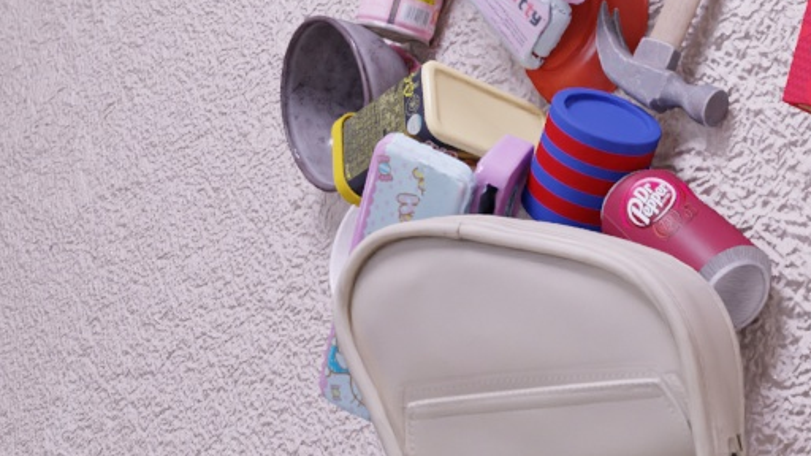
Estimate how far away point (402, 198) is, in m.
0.943
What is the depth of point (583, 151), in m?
0.940
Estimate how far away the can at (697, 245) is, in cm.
89.3
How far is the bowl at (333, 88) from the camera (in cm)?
120.5
